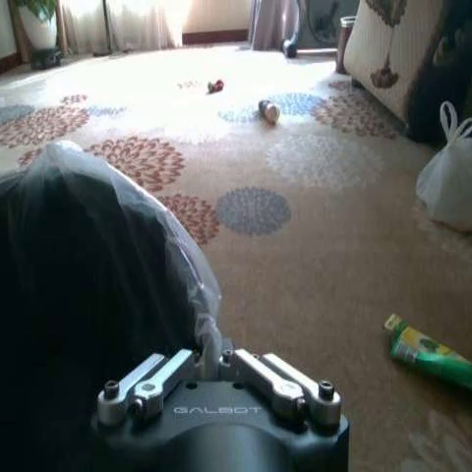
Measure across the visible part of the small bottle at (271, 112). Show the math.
Real size ≈ 13.5 cm
Edges: (260, 101), (278, 119)
Size in pixels = √((278 − 260)² + (119 − 101)²) = 25 px
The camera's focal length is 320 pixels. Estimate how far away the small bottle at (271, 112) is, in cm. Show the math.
Distance = focal length × real size / size in pixels = 320 × 13.5 / 25 = 172.8 cm
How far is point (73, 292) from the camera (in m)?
0.228
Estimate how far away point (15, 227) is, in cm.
21.9
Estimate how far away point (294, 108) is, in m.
1.726
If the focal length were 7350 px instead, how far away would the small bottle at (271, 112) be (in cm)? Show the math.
Distance = focal length × real size / size in pixels = 7350 × 13.5 / 25 = 3969.0 cm
